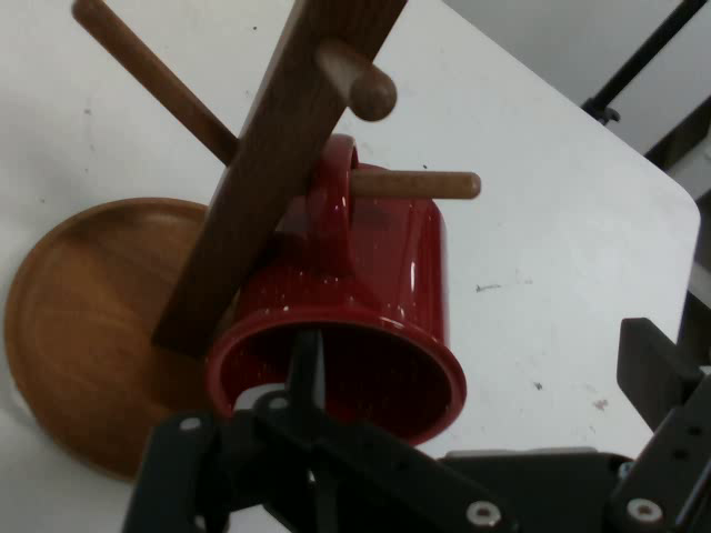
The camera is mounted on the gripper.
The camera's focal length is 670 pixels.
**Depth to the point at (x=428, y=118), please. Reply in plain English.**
Seen from the camera, the point at (x=428, y=118) lies at a depth of 52 cm.

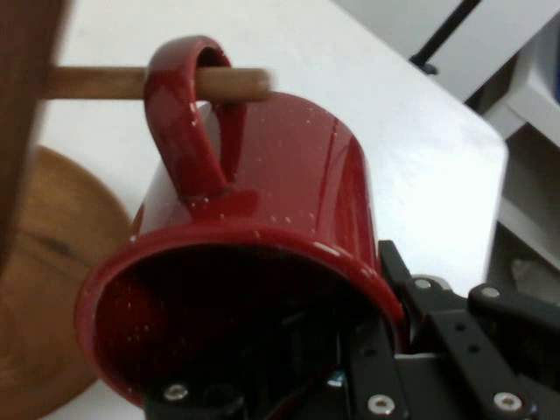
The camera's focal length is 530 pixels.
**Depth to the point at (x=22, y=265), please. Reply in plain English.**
Seen from the camera, the point at (x=22, y=265) lies at a depth of 24 cm.

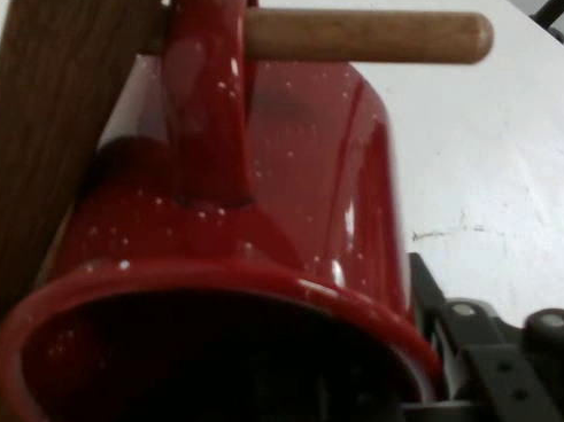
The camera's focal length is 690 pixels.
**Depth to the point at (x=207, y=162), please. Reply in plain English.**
Seen from the camera, the point at (x=207, y=162) lies at a depth of 13 cm.

